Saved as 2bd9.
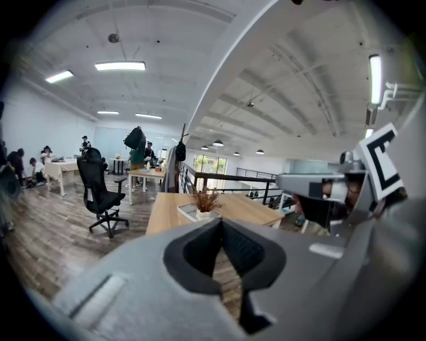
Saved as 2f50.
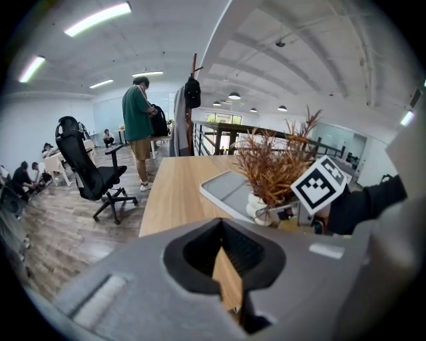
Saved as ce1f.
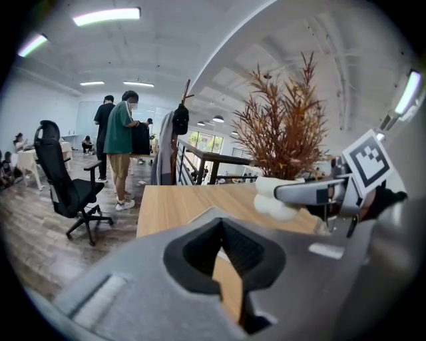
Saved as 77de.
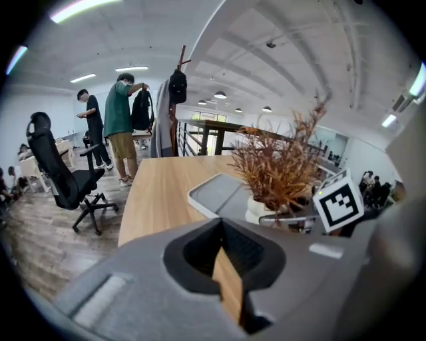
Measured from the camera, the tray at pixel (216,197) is 0.33 m away.
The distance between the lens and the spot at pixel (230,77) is 3.80 m.
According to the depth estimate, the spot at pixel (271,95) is 4.87 m from the camera.
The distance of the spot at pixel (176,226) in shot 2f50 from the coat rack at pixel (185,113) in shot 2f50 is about 0.98 m.
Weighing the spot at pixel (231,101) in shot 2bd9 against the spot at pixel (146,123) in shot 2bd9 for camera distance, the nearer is the spot at pixel (231,101) in shot 2bd9.
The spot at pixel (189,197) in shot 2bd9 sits 1.12 m from the camera.
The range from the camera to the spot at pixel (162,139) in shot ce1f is 0.88 m.
